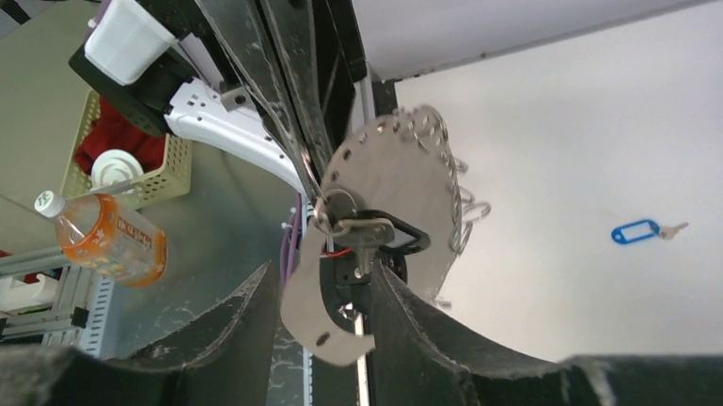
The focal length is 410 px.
Edge to edge, how wide is the orange bottle? Round it. Reply in plain English. -> It's about 4 inches across.
Can you tell me whether the dangling blue key or the orange bottle is closer to the camera? Reply in plain English. -> The closer one is the dangling blue key.
So how long's the orange bottle? Round it. Reply in plain English. -> Roughly 7 inches at its longest.
